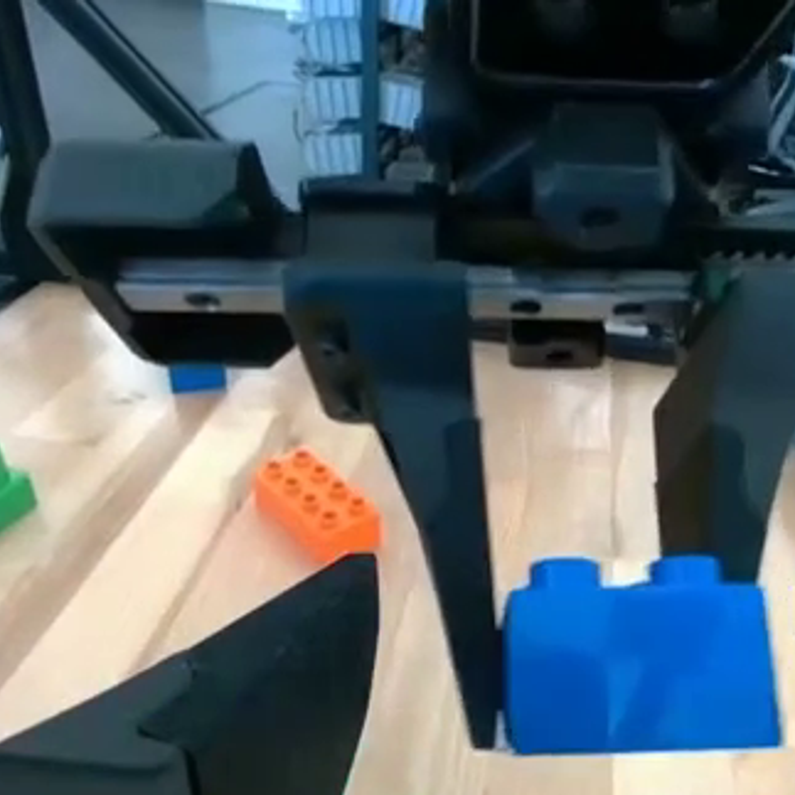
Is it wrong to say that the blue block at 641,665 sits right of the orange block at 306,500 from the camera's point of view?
No.
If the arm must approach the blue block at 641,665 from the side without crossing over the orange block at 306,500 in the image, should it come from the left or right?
Right.
